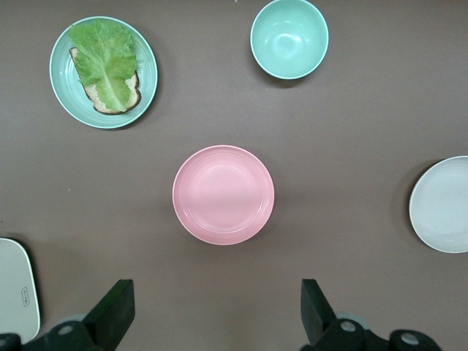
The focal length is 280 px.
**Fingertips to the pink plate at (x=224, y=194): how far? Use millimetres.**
Looks like 412 mm.

